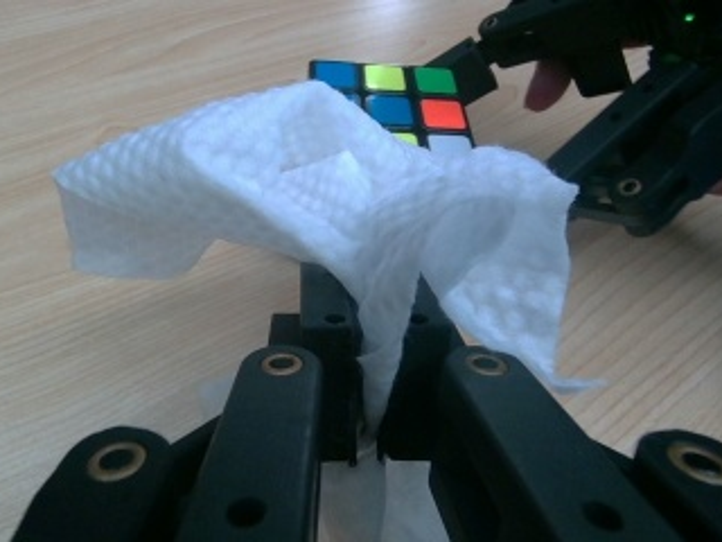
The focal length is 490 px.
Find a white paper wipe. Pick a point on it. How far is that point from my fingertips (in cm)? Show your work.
Where the fingertips would meet: pixel (350, 304), depth ≈ 11.4 cm
White paper wipe: pixel (274, 172), depth ≈ 9.8 cm
Ahead = object depth - fingertip depth = 9.8 - 11.4 = -1.6 cm
Right of the fingertips ≈ -1.7 cm
Down from the fingertips ≈ -2.7 cm
Total distance = sqrt(ahead^2 + right^2 + down^2) = sqrt((-1.6)^2 + (-1.7)^2 + (-2.7)^2) = 3.6 cm
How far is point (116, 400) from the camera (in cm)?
16.1
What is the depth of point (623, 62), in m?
0.18
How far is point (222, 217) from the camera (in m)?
0.10
